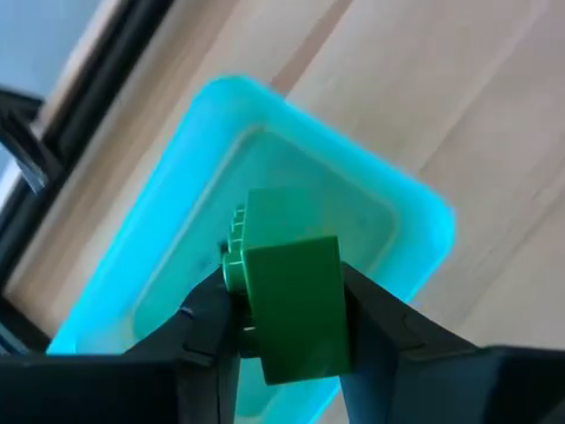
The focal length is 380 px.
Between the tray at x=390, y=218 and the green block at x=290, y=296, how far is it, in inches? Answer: 6.5 inches
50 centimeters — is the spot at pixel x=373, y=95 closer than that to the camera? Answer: yes
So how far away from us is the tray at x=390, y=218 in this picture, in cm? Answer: 22.8 centimeters
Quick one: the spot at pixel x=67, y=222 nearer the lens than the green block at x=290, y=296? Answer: no
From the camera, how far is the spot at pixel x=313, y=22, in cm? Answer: 23.0 centimeters
